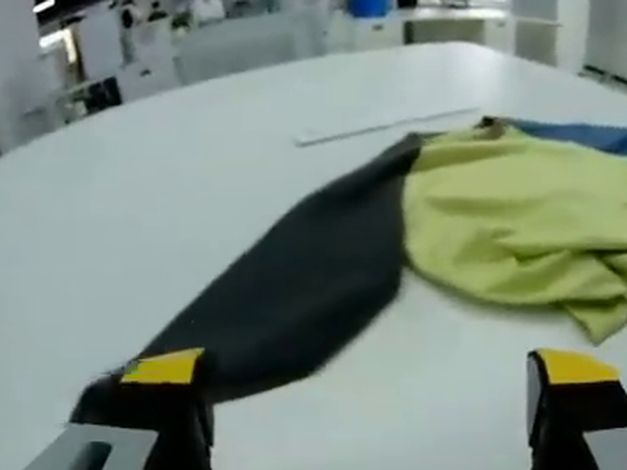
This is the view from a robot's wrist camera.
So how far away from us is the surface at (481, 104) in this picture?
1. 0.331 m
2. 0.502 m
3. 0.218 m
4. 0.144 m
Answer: 2. 0.502 m
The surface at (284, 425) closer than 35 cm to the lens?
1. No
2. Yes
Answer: 2. Yes
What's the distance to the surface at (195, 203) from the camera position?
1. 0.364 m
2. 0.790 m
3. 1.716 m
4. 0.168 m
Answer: 1. 0.364 m
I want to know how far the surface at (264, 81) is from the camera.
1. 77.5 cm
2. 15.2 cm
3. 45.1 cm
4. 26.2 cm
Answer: 1. 77.5 cm
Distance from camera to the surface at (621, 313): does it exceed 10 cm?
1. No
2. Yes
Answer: 2. Yes
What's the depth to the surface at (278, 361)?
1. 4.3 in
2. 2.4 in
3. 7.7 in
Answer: 3. 7.7 in
